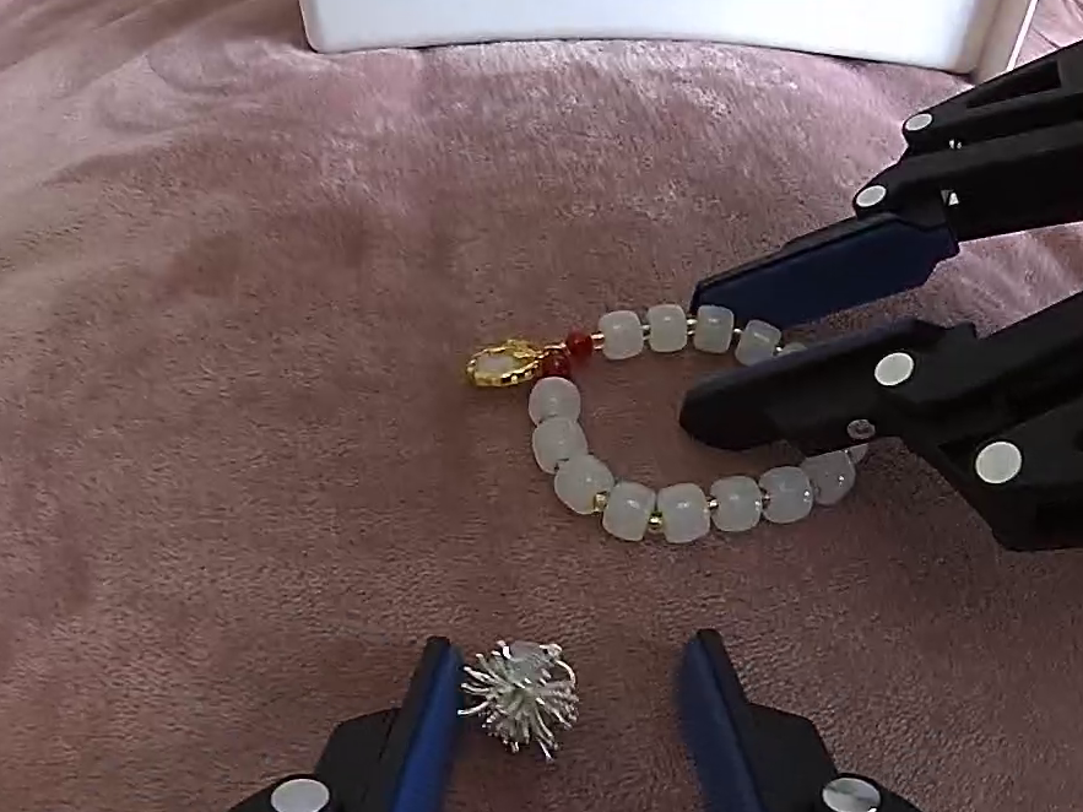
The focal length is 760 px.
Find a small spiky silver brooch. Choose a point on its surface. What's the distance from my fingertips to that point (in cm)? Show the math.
Where the fingertips would meet: at (560, 667), depth ≈ 13.1 cm
Small spiky silver brooch: at (524, 683), depth ≈ 12.0 cm
Ahead = object depth − fingertip depth = 12.0 − 13.1 = -1.1 cm
Right of the fingertips ≈ -0.6 cm
Down from the fingertips ≈ 0.0 cm
Distance = √(ahead² + right² + down²) = √((-1.1)² + (-0.6)² + 0.0²) = 1.3 cm
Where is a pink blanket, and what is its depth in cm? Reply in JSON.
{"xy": [33, 450], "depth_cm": 13.5}
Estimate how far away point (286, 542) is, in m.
0.132
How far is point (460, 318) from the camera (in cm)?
16.6
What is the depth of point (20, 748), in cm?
10.1
